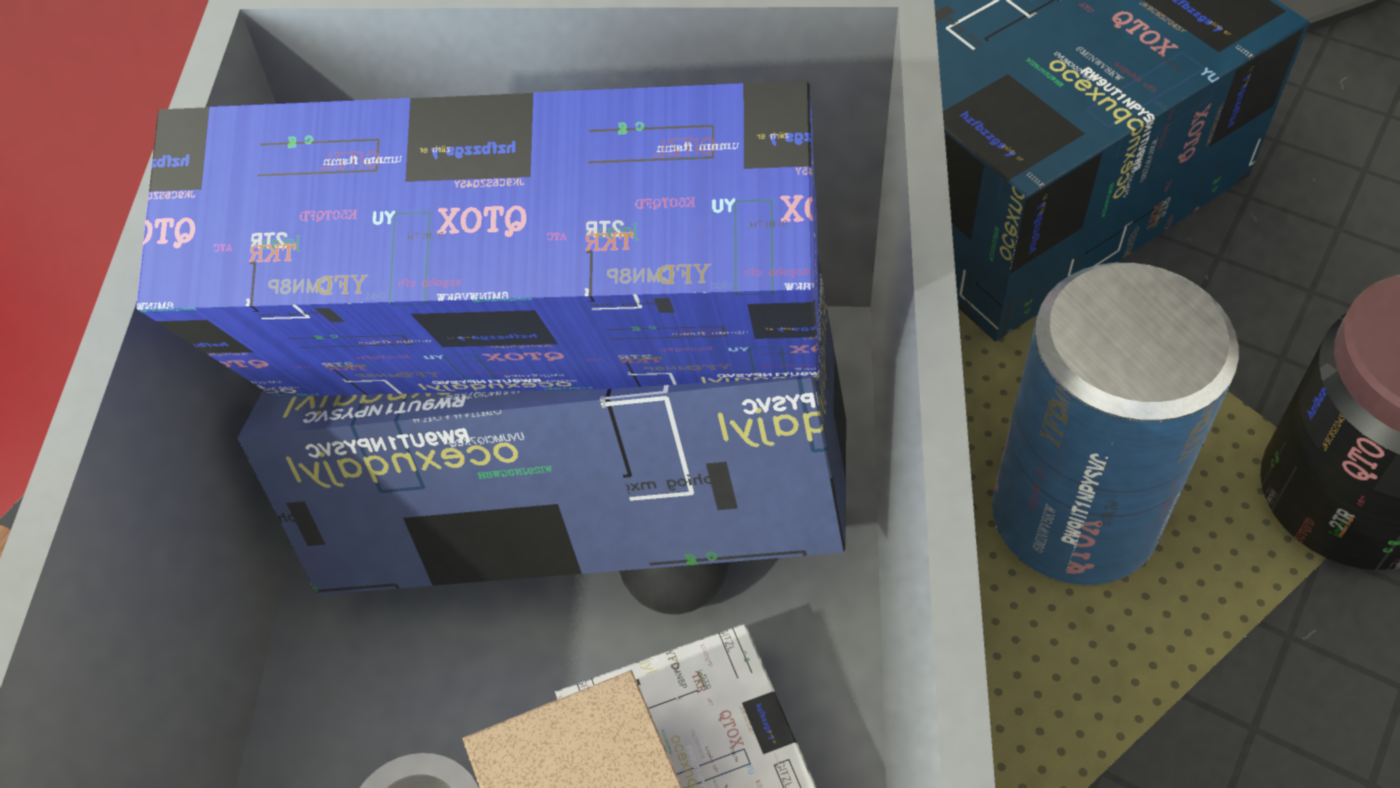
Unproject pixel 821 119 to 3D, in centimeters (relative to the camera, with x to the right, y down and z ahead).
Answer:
(4.6, -10.5, 53.8)

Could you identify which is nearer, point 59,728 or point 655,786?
point 59,728

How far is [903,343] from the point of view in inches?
17.85

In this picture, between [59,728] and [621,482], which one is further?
[621,482]

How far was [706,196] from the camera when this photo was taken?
37.2 cm

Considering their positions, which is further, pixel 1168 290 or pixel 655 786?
pixel 1168 290

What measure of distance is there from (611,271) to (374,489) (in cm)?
16.4

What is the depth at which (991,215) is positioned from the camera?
56.9cm

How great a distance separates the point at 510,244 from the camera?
0.374 meters

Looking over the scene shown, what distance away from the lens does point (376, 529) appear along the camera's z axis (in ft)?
1.646

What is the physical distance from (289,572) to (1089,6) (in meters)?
0.409

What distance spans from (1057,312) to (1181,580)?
0.142 meters

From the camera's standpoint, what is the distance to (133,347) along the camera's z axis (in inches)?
16.81

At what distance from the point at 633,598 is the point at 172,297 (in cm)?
23.2

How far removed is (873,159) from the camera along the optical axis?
21.81 inches

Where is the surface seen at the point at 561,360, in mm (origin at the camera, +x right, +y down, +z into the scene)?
(-42, -10, 428)

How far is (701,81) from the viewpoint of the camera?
525mm
